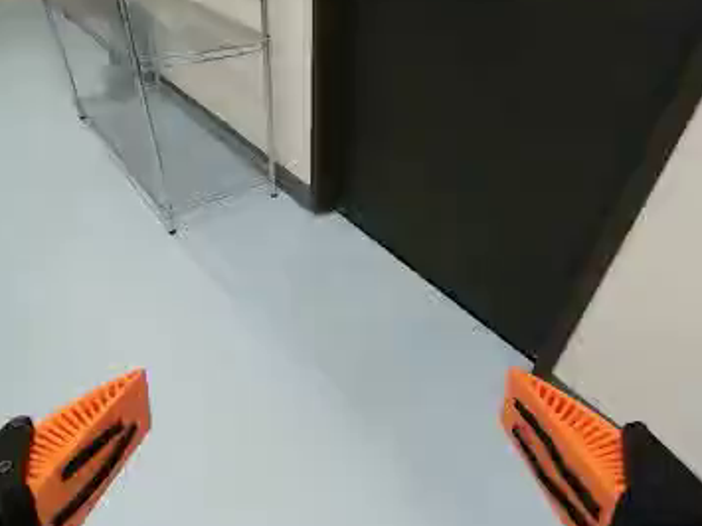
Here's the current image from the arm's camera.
1. Give the depth of the spot at pixel (111, 305) relative to the camera. I need it in m. Number only.
1.240
2. Point to a shut door, then give the depth in m. It may not be in the frame, in which case answer 'missing'.
(517, 18), 0.925m
3. Which is closer to the camera if you compare the spot at pixel (635, 483) and the spot at pixel (80, 48)?
spot at pixel (635, 483)
